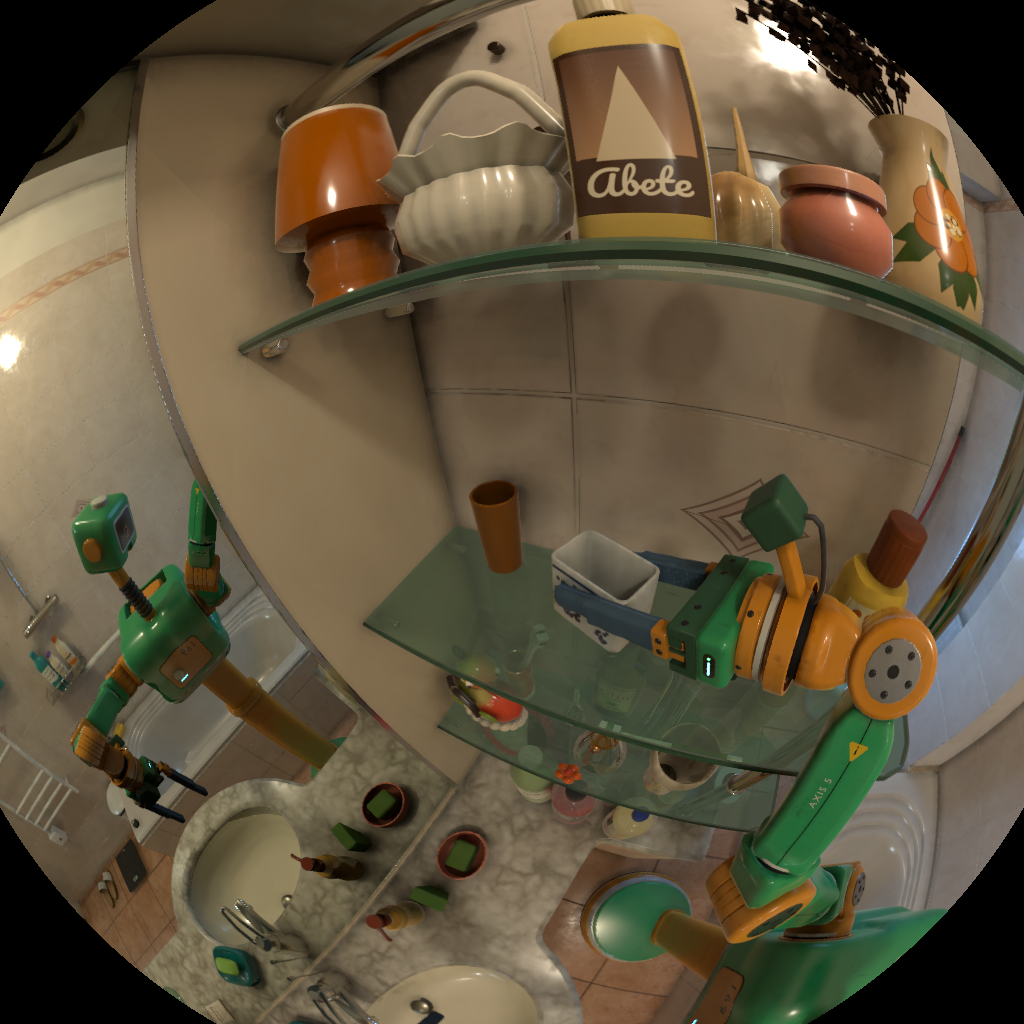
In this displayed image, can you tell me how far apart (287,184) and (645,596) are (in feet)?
1.233

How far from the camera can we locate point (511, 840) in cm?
51.6

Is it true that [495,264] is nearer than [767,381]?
Yes

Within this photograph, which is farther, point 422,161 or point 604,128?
point 422,161

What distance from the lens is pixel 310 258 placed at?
16.2 centimetres

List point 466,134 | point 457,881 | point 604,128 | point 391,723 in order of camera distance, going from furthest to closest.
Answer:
point 457,881 → point 391,723 → point 466,134 → point 604,128

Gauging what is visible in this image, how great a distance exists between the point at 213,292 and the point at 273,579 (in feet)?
0.729

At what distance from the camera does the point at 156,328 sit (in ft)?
0.388

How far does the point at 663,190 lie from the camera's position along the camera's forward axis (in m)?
0.073

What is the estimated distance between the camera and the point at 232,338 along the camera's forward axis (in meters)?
0.170

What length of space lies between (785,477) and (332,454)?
31.5cm

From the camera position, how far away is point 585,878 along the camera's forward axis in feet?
2.807

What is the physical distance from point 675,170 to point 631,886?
1595mm

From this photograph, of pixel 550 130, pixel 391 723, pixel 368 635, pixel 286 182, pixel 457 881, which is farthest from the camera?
pixel 457 881

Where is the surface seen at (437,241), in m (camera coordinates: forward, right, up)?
(0.126, -0.034, 0.122)

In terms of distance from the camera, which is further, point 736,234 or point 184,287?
point 184,287

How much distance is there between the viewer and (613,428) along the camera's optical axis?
288 mm

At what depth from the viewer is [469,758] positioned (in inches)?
25.58

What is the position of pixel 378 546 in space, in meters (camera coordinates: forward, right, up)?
(0.346, -0.136, -0.035)

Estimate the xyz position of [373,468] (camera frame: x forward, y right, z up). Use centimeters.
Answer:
(32.1, -13.2, 4.1)

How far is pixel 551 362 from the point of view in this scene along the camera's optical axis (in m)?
0.280

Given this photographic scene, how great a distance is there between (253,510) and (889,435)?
49.1 centimetres

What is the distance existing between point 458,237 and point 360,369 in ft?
0.632
